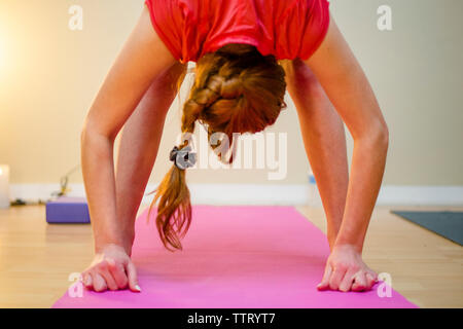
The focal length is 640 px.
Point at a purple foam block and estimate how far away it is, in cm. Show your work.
Position in the image: (68, 211)
Opposite edges: (46, 211), (87, 210)
Size in the image = √((87 - 46)² + (211 - 210)²) = 41 px
Real size ≈ 15.5 cm
Depth = focal length × real size / size in the image = 640 × 15.5 / 41 = 242.0 cm
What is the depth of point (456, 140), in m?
3.125
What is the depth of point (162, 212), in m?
1.491
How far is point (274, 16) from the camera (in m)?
1.384
